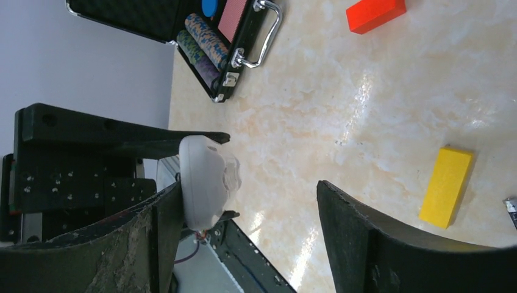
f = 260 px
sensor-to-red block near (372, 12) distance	266 mm
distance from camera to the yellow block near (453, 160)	238 mm
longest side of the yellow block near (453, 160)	75 mm
